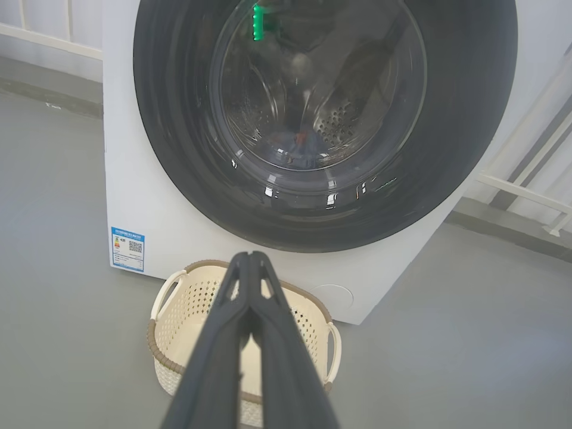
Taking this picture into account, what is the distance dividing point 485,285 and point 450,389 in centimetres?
54.1

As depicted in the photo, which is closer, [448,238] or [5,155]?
[5,155]

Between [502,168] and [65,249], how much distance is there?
5.762 ft

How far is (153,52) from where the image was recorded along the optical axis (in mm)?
336

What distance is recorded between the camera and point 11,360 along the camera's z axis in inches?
15.66

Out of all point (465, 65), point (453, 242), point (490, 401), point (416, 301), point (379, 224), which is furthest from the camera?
point (453, 242)

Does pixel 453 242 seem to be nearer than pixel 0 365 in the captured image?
No

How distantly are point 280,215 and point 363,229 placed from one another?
0.129 meters

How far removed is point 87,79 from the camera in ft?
3.426

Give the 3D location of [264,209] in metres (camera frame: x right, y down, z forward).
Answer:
(-0.034, -0.008, 0.461)

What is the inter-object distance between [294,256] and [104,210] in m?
0.513

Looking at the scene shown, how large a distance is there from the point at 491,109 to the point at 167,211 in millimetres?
494

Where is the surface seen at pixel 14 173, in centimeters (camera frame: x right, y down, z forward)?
(-72.6, -11.0, 68.9)

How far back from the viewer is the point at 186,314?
0.547m

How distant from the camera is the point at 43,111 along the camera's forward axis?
923 millimetres

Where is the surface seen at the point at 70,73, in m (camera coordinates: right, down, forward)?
(-0.838, -0.551, 1.022)

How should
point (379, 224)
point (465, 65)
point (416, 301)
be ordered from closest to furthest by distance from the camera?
1. point (465, 65)
2. point (379, 224)
3. point (416, 301)

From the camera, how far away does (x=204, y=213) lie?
0.463 meters

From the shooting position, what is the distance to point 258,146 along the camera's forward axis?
1.520ft

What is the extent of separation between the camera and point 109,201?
0.491m

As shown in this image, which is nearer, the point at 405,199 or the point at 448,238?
the point at 405,199

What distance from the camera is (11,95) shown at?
0.922m

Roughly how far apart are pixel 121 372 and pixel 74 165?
64.1 cm
